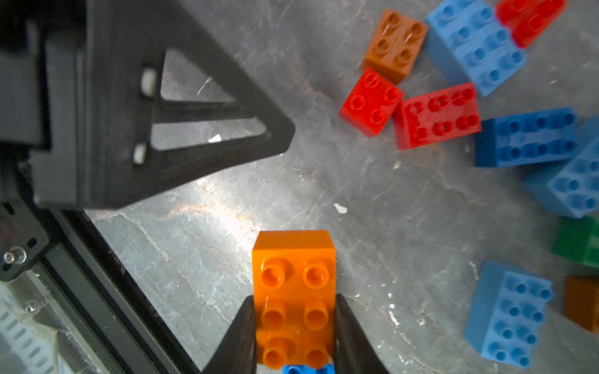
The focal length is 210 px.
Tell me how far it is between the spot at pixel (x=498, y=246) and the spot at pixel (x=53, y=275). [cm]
39.1 cm
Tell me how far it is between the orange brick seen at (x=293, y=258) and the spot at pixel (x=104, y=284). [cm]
21.4 cm
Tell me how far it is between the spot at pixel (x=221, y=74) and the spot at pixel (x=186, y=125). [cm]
12.3 cm
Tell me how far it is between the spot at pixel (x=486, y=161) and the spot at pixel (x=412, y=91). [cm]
7.0 cm
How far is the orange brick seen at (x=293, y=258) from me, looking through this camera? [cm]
8.0 cm
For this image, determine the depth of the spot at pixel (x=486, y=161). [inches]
5.9 in
